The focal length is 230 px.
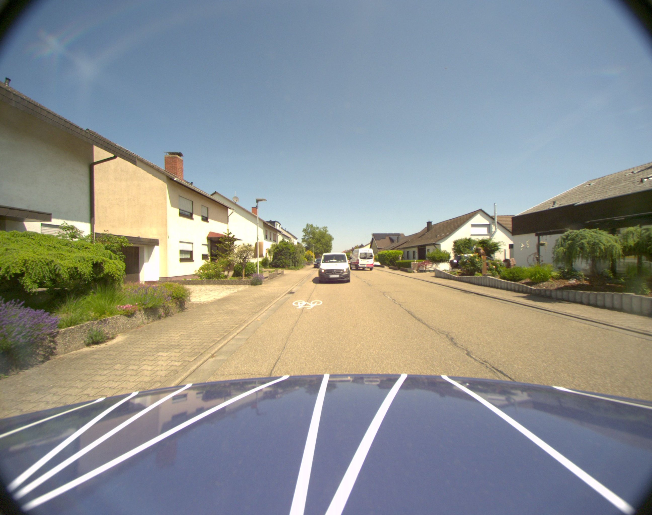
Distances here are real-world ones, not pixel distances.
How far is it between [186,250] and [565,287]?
1914cm

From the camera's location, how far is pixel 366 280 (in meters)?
15.9

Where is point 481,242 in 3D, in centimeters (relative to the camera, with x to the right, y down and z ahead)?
(1457, -168, 2169)

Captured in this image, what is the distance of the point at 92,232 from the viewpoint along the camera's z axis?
9.27 metres

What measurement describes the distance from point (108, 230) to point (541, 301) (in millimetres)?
20794

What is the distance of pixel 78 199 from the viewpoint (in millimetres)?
8803

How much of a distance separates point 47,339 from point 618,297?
13475mm

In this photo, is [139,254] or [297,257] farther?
[297,257]

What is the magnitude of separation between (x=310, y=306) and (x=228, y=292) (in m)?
5.00

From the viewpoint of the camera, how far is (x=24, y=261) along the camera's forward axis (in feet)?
13.7

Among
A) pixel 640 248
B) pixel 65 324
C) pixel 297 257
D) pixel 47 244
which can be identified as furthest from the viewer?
pixel 297 257

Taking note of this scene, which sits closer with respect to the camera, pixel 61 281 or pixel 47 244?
pixel 61 281

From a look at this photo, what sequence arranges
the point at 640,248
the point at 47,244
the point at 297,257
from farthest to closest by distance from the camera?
the point at 297,257, the point at 640,248, the point at 47,244

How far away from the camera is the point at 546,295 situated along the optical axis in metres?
8.35

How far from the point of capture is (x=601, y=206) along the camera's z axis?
10640mm

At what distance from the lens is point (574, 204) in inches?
494

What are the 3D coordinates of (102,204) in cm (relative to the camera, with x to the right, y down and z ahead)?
(-1259, -308, 1282)

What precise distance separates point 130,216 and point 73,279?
428 inches

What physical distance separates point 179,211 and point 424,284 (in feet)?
51.2

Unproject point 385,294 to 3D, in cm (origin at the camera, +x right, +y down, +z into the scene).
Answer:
(251, 149, 995)

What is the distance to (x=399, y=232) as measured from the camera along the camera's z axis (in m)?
77.6

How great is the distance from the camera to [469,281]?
42.6 ft
